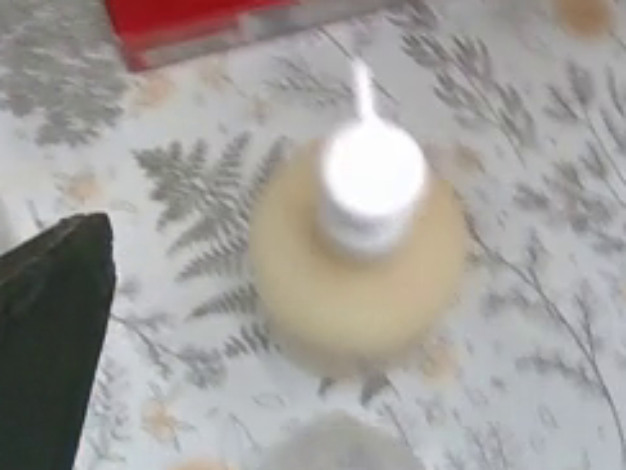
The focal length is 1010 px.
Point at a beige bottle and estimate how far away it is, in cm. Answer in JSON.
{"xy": [355, 227], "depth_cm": 29.5}
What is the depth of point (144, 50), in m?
0.462
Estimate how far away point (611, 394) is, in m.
0.447
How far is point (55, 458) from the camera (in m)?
0.124
